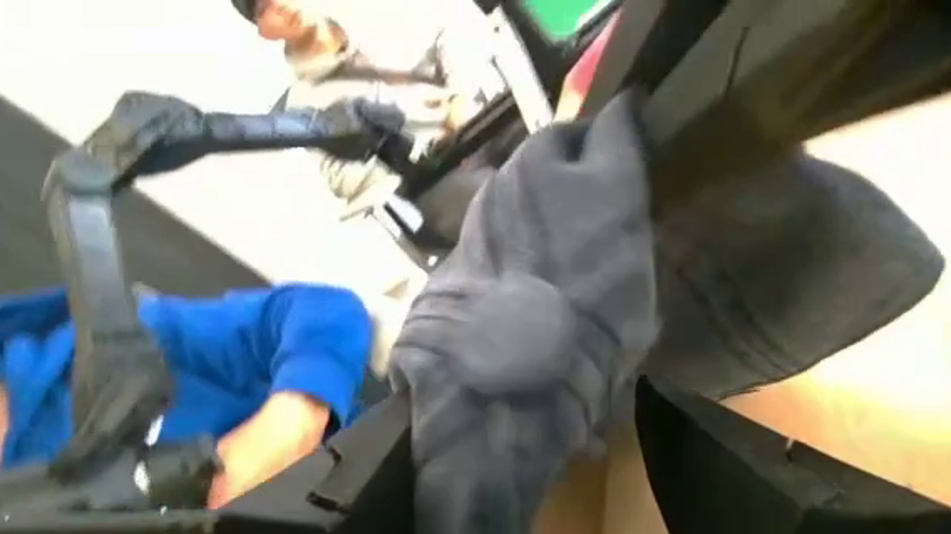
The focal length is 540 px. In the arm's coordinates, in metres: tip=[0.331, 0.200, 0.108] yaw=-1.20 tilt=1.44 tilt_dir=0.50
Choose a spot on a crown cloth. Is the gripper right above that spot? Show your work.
Crown cloth: at (503, 417)
Spot straight below the gripper: (543, 393)
Gap right in the image ≈ 0.004 m
Gap up in the image ≈ -0.022 m
Image right, in the arm's axes = (cos(yaw), sin(yaw)) = (cos(-1.20), sin(-1.20)) = (0.362, -0.932)
Image up, in the arm's axes = (-sin(yaw), cos(yaw)) = (0.932, 0.362)
Move = gap right × image right + gap up × image up = 0.004 × (0.362, -0.932) + (-0.022) × (0.932, 0.362) = (-0.019, -0.012) m
New position = tip + move = (0.331, 0.200) + (-0.019, -0.012) = (0.312, 0.188) m
Length of the move = √((-0.019)² + (-0.012)²) = 0.022 m
Lined up (within 0.02 m)? 0.022 ≥ 0.02, so no
